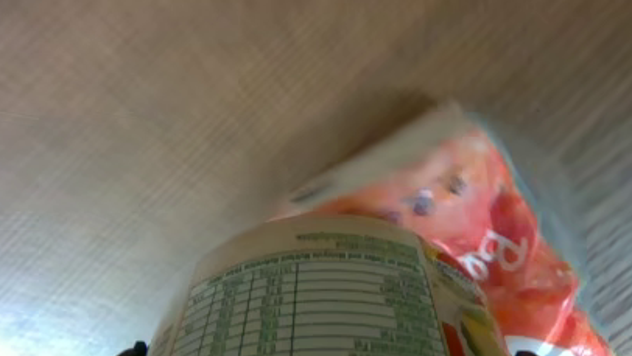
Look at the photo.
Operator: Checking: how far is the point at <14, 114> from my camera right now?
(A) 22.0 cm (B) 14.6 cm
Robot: B
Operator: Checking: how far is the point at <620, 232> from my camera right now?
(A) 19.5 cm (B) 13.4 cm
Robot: B
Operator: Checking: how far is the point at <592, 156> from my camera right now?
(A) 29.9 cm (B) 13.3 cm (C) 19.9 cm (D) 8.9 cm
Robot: B
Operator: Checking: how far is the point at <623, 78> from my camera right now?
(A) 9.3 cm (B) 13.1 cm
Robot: B
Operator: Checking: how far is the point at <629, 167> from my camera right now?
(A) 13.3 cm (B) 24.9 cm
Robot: A
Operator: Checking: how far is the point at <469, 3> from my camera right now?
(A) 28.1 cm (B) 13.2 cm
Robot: B
